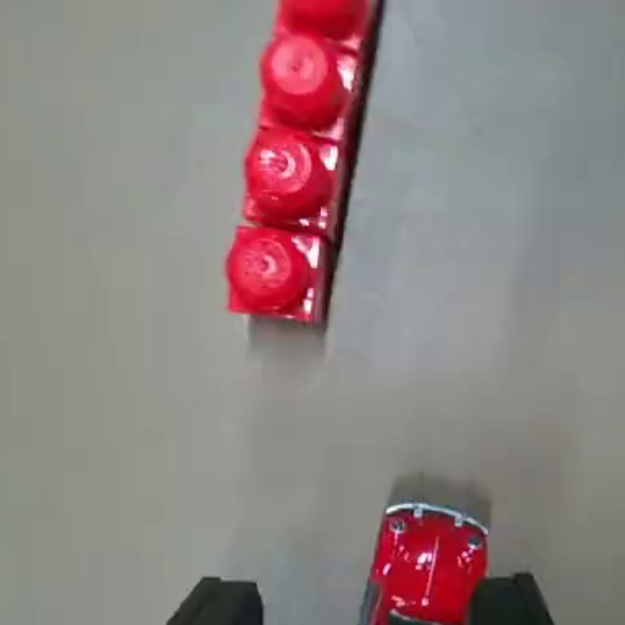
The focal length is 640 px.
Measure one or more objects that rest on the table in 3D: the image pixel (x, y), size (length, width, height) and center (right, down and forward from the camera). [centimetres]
red toy brick: [310, 82], [3.0, 2.9, 5.5], [0.2, -7.5, 24.3] cm
red toy brick: [296, 180], [3.2, 3.1, 5.5], [-0.3, -4.3, 24.2] cm
red toy brick: [270, 272], [3.0, 3.0, 5.5], [-0.9, -1.2, 24.1] cm

